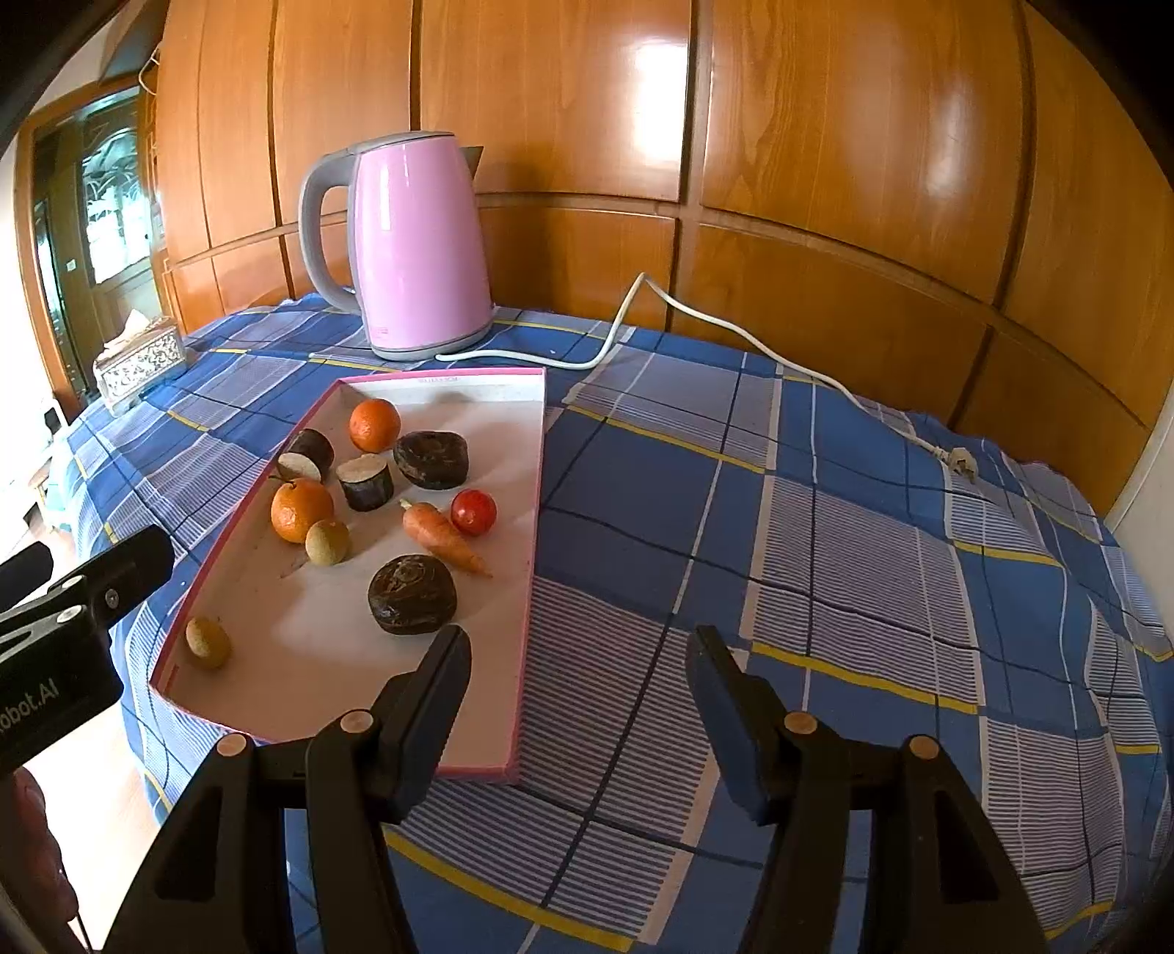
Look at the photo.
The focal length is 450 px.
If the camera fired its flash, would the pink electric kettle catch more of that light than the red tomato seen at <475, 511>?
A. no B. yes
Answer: A. no
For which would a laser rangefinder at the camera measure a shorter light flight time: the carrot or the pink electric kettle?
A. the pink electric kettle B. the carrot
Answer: B. the carrot
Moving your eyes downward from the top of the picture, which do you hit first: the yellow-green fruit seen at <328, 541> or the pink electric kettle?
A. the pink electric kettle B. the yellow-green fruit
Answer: A. the pink electric kettle
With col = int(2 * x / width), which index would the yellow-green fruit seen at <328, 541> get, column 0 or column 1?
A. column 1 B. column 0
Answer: B. column 0
